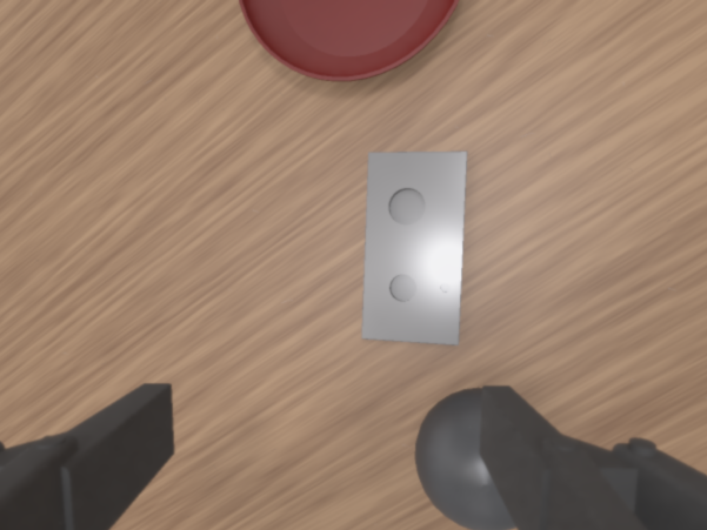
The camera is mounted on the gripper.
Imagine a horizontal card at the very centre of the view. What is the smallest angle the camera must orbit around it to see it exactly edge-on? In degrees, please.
77
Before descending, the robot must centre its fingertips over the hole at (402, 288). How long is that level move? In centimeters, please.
3.2
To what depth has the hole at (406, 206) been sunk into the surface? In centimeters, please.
0.6
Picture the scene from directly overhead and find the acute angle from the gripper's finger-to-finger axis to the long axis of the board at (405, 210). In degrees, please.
89
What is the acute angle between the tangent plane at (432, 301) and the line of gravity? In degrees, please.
90
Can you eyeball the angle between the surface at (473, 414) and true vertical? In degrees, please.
34
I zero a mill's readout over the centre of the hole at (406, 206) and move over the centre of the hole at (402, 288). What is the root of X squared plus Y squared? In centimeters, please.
4.4
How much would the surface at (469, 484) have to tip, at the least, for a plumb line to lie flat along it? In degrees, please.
80
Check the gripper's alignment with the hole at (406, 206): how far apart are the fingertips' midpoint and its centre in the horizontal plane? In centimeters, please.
7.7
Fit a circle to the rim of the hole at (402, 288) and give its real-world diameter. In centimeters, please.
1.5
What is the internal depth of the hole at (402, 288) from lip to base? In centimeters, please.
0.5
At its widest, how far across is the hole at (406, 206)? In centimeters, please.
2.0
